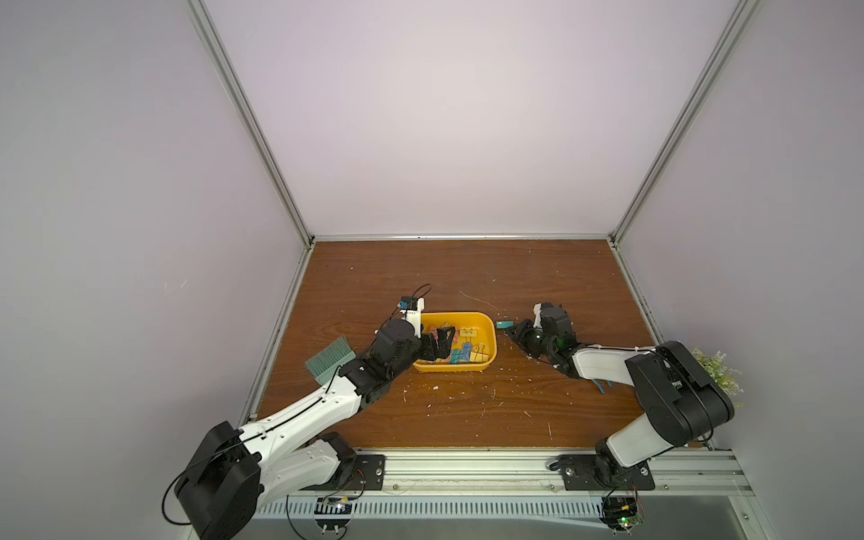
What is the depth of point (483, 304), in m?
1.052
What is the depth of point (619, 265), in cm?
118.0
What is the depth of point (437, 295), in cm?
107.5
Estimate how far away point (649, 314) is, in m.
1.073
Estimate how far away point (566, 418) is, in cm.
82.3
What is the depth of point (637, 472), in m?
0.737
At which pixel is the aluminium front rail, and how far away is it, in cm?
(729, 474), 75.1 cm
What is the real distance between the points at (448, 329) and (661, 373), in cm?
41.2
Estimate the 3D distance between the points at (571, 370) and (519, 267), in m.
0.517
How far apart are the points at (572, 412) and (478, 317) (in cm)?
33.9
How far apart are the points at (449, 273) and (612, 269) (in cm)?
57.9
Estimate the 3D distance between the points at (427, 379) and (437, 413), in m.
0.091
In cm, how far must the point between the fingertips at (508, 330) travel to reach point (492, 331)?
6.5
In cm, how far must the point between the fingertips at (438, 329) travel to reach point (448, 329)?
6.9
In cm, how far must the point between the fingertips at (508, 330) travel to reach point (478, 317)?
9.9
